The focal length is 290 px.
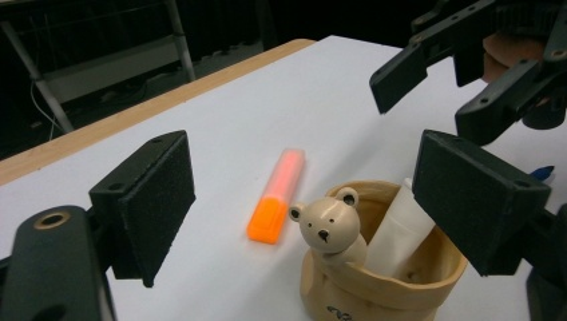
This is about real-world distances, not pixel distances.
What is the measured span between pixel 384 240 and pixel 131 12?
7.128 feet

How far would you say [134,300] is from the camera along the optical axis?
0.680 ft

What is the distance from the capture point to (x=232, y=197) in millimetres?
284

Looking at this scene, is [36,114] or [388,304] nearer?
[388,304]

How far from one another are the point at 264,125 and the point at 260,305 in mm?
234

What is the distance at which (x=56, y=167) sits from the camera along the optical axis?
0.33 m

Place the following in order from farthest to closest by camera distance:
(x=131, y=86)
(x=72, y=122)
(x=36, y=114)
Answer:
(x=131, y=86) > (x=72, y=122) > (x=36, y=114)

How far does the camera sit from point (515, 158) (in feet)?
1.00

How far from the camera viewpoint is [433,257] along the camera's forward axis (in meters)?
0.17

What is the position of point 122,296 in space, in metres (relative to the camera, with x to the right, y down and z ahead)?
(-0.117, 0.099, 0.210)

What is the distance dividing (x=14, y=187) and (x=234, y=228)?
257 mm

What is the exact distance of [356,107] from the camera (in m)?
0.41

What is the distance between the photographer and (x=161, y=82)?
2.06 m

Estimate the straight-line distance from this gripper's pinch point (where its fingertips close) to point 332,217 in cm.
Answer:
4.0

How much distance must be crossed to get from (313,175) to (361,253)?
164mm

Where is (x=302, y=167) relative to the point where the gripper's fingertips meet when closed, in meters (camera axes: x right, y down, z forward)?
(0.016, 0.012, 0.205)

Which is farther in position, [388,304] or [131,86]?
[131,86]

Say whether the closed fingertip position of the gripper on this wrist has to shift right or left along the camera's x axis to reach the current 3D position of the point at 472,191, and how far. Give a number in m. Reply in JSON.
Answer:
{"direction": "right", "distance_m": 0.043}

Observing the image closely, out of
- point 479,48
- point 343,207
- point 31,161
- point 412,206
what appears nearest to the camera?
point 343,207

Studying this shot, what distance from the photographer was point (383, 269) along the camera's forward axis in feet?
0.52

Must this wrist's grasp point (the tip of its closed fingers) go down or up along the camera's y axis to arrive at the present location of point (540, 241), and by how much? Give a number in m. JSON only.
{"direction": "down", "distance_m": 0.022}

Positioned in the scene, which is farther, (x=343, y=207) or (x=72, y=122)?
(x=72, y=122)

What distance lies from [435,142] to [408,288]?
7.6cm

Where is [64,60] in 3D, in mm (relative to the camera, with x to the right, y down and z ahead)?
(-1232, -564, 1624)

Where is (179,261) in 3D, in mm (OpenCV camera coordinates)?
(-82, 80, 231)

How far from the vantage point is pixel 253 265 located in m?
0.22

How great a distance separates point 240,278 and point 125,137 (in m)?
0.27
